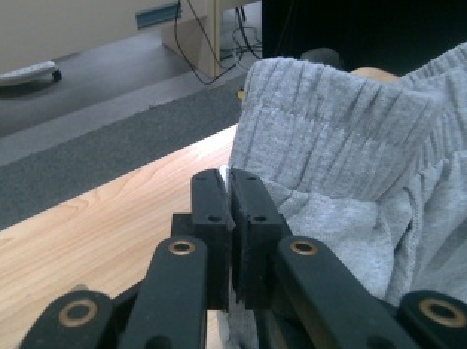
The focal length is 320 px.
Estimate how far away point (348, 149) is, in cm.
15.2
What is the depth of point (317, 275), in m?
0.062
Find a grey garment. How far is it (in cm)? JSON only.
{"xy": [375, 155], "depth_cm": 15.3}
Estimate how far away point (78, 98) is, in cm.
162.9
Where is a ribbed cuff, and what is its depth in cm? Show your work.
Location: (333, 126)
Edge pixels: (243, 110), (416, 155)
Size in pixels = sqrt((416 - 243)^2 + (155 - 110)^2) = 179 px
Real size ≈ 8.9 cm
Distance = focal length * real size / size in pixels = 320 * 8.9 / 179 = 15.9 cm
